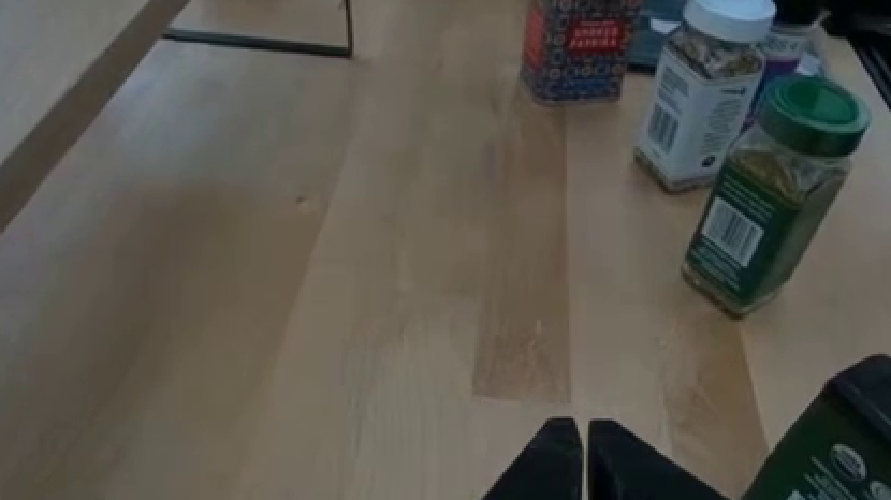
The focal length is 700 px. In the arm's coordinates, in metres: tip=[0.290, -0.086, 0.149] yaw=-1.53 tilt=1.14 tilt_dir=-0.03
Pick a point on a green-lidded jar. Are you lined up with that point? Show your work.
Green-lidded jar: at (786, 166)
Where the gripper would land if lowered straight down: below the image
Gap right in the image ~ 0.109 m
Gap up in the image ~ 0.191 m
Image right, in the arm's axes = (cos(yaw), sin(yaw)) = (cos(-1.53), sin(-1.53)) = (0.041, -0.999)
Image up, in the arm's axes = (-sin(yaw), cos(yaw)) = (0.999, 0.041)
Move = gap right * image right + gap up * image up = 0.109 * (0.041, -0.999) + 0.191 * (0.999, 0.041) = (0.195, -0.101) m
Target = tip + move = (0.290, -0.086) + (0.195, -0.101) = (0.485, -0.187) m
Length of the move = sqrt(0.195**2 + (-0.101)**2) = 0.220 m
Lined up (within 0.02 m)? 0.220 >= 0.02, so no
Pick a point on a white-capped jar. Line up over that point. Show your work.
White-capped jar: at (711, 67)
Where the gripper would land if lowered straight down: below the image
Gap right in the image ~ 0.095 m
Gap up in the image ~ 0.285 m
Image right, in the arm's axes = (cos(yaw), sin(yaw)) = (cos(-1.53), sin(-1.53)) = (0.041, -0.999)
Image up, in the arm's axes = (-sin(yaw), cos(yaw)) = (0.999, 0.041)
Move = gap right * image right + gap up * image up = 0.095 * (0.041, -0.999) + 0.285 * (0.999, 0.041) = (0.289, -0.083) m
Target = tip + move = (0.290, -0.086) + (0.289, -0.083) = (0.579, -0.169) m
Length of the move = sqrt(0.289**2 + (-0.083)**2) = 0.301 m
Already lined up (within 0.02 m)? 0.301 >= 0.02, so no
